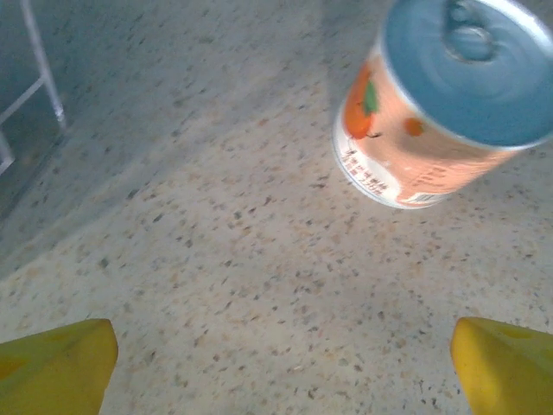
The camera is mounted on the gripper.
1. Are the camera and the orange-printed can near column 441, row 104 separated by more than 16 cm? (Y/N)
N
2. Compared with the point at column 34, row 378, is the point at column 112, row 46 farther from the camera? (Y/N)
Y
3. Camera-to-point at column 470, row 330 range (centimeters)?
8.5 cm
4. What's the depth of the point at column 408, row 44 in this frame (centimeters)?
12.1 cm
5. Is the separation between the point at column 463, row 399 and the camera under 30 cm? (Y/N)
Y
